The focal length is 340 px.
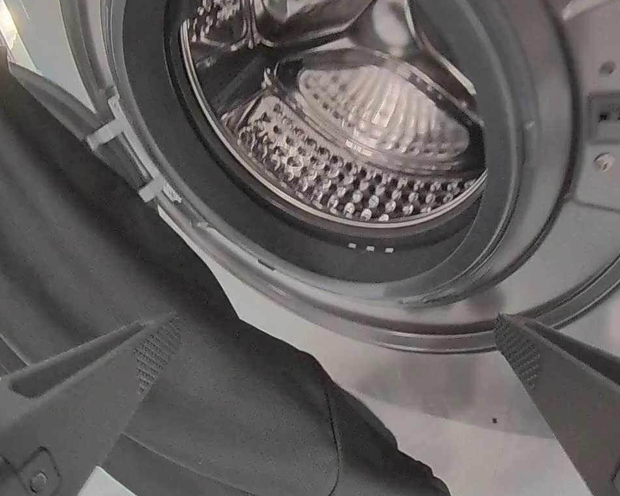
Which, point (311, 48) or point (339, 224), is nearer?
point (339, 224)

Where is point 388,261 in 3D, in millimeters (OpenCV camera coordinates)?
(69, 14, 300)

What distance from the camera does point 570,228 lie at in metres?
0.143

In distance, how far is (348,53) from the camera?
0.422 metres

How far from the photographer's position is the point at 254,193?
37.2cm

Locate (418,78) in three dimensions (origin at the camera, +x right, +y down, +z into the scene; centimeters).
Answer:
(14.8, -22.4, 40.1)

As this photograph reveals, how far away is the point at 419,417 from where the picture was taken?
0.489 metres

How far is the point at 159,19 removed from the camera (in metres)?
0.224

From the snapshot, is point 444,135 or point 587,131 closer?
point 587,131

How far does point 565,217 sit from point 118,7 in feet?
1.020

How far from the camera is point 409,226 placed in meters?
0.309

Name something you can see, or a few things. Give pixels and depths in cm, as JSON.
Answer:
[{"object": "drum", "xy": [339, 94], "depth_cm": 49.2}]

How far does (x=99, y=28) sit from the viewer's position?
218 mm

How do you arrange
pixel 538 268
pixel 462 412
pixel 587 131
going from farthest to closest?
1. pixel 462 412
2. pixel 538 268
3. pixel 587 131

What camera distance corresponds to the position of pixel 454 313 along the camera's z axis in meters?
0.247

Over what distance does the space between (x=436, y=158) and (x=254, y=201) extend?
288mm

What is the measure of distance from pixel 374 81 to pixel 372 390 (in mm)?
457

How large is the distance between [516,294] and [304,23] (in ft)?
1.475
